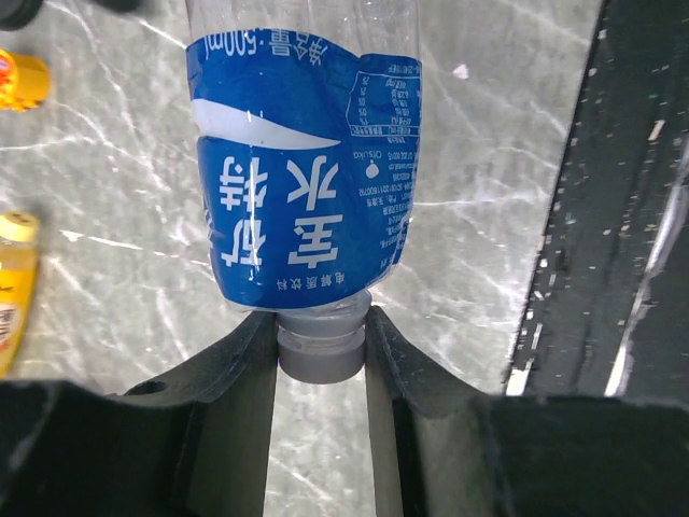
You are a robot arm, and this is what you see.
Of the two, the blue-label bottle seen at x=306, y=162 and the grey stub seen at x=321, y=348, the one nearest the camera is the blue-label bottle.
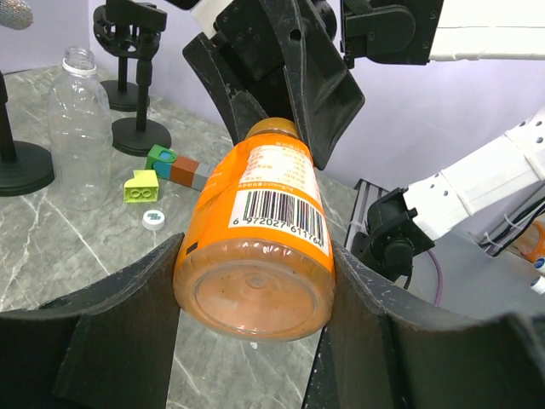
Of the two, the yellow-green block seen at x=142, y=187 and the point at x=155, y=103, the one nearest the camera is the yellow-green block seen at x=142, y=187.
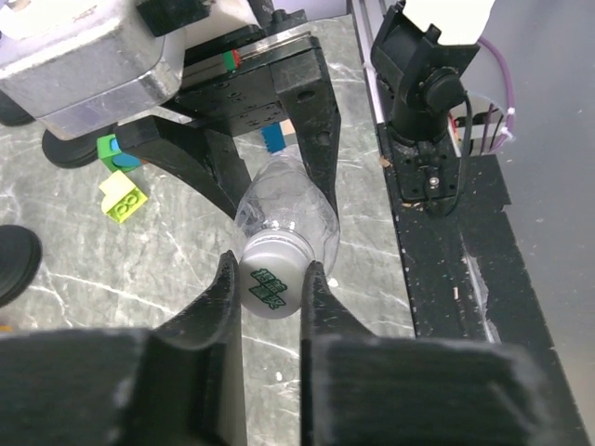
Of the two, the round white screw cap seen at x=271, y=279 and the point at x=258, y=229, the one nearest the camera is the round white screw cap seen at x=271, y=279.
